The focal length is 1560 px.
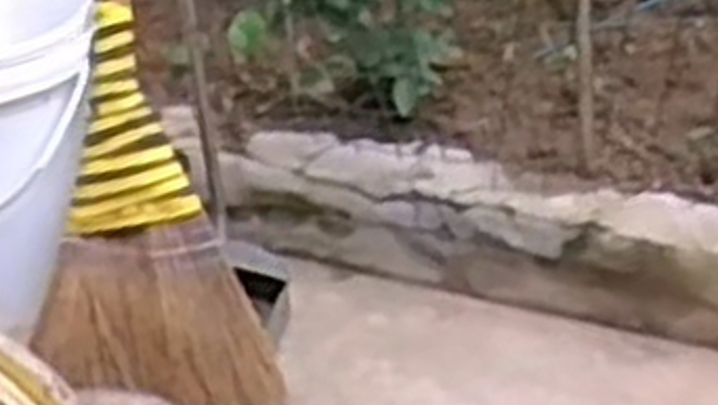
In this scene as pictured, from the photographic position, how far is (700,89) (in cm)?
218.1

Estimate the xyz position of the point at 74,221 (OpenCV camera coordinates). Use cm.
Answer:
(-32.4, 2.2, 176.1)

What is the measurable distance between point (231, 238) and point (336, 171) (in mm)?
167

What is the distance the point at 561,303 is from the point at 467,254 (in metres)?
0.13

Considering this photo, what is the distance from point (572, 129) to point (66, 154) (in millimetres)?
671

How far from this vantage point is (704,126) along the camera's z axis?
82.94 inches

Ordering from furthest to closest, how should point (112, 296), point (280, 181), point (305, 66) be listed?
point (305, 66) → point (280, 181) → point (112, 296)

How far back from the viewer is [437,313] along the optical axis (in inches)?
76.42

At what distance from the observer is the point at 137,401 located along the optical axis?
5.731 feet

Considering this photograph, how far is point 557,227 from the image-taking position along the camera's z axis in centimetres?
187.7

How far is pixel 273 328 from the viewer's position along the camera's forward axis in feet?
6.14

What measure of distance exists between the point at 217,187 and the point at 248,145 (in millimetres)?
67

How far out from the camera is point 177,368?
1.75m

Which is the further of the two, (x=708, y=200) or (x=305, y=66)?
(x=305, y=66)

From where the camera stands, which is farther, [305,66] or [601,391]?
[305,66]

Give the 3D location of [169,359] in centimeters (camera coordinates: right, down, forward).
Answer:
(-21.4, 17.7, 175.0)

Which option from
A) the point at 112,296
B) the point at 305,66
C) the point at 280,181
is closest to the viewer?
the point at 112,296

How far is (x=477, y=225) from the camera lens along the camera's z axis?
1922mm

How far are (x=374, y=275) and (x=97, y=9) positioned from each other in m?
0.51

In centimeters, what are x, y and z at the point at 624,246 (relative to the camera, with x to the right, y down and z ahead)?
(31.0, 5.1, 184.2)

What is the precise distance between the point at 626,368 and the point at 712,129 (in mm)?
416

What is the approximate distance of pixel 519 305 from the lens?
1.94 meters

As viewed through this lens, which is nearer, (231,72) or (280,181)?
(280,181)
